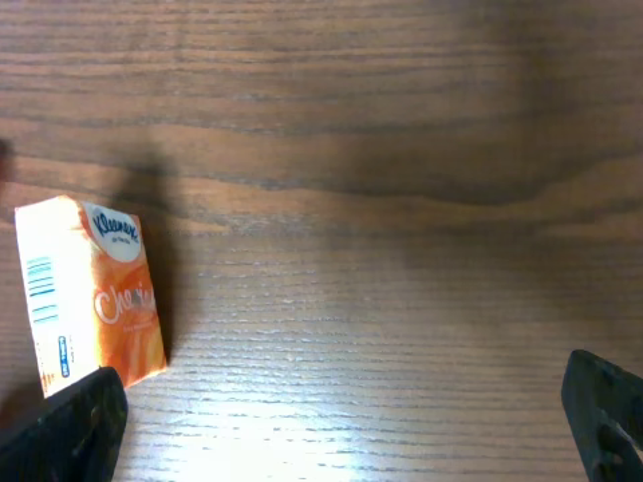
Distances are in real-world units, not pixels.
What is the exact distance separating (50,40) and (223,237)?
0.136 meters

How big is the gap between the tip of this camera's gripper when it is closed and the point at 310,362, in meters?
0.103

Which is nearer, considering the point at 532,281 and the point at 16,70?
the point at 532,281

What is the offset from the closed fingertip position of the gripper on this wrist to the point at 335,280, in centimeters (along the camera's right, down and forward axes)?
(0.4, -1.7, 10.2)

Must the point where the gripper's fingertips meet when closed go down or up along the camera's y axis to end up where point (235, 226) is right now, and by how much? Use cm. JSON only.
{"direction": "up", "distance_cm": 4.1}

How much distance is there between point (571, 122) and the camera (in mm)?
192

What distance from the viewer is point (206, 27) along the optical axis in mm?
213

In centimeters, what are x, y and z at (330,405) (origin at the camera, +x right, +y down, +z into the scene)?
(0.4, 7.3, 19.3)

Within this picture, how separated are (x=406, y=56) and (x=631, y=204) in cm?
12.1

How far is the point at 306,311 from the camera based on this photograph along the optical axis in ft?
0.647

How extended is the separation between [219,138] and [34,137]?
9.4 centimetres

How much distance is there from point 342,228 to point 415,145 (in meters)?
0.051

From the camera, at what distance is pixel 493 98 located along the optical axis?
0.196 meters

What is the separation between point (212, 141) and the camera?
20.8cm

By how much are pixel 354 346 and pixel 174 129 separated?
13.3 centimetres

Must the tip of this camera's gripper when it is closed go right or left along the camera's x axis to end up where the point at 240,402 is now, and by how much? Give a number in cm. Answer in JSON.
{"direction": "left", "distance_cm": 3.9}

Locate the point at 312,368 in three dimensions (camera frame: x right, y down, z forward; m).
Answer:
(-0.004, 0.057, 0.195)

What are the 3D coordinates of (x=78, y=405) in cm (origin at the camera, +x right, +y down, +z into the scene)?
(-4.2, 2.8, 7.6)

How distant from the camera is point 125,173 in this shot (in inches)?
8.31

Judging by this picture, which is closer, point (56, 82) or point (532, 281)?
point (532, 281)

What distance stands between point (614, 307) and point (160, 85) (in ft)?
0.764

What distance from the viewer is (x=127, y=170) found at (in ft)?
0.692

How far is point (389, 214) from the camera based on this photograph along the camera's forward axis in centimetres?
19.7

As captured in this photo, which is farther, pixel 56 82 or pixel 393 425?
pixel 56 82

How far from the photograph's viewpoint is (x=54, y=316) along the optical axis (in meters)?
0.153
